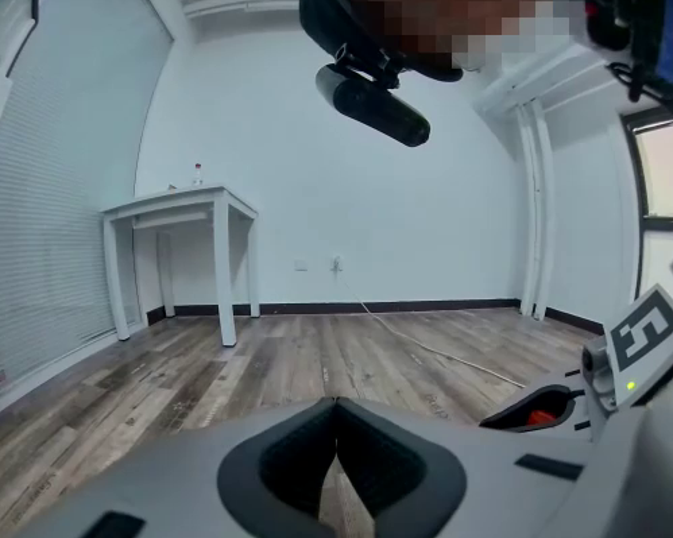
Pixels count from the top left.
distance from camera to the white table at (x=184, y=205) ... 0.812 m
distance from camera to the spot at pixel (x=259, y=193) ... 1.366 m
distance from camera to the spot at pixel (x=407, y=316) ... 1.449 m
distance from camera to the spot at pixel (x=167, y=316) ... 1.302 m
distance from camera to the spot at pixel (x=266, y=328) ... 1.153 m
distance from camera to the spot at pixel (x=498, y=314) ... 1.448 m
